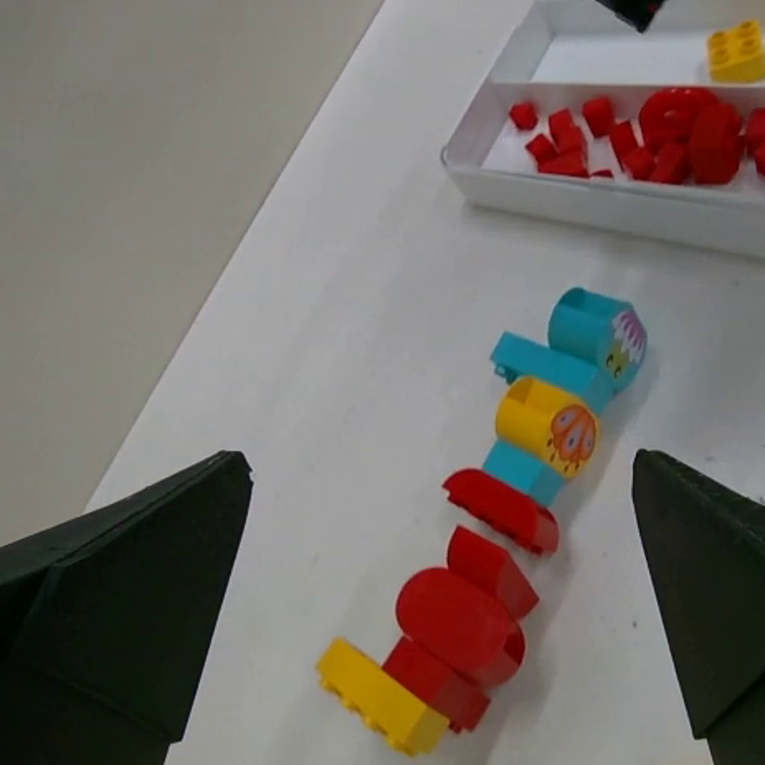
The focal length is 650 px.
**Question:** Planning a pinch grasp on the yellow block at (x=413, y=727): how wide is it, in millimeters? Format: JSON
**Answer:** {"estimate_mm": 21}

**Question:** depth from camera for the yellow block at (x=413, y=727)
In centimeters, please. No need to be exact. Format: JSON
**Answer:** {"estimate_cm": 29}

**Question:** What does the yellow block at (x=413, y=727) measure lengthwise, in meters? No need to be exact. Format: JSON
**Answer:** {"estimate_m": 0.07}

